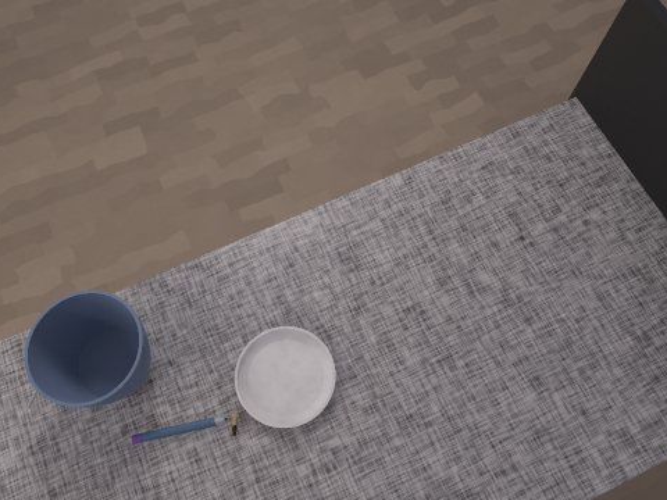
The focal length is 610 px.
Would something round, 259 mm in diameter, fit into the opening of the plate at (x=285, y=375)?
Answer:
No
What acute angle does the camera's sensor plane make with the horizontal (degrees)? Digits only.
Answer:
22
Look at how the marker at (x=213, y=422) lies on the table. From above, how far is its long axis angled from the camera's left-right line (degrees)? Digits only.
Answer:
12
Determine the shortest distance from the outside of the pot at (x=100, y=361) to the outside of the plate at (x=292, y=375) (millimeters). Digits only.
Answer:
119
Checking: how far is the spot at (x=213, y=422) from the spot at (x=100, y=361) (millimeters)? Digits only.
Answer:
193
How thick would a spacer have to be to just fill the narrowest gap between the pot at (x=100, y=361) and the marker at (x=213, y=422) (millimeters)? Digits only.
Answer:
51
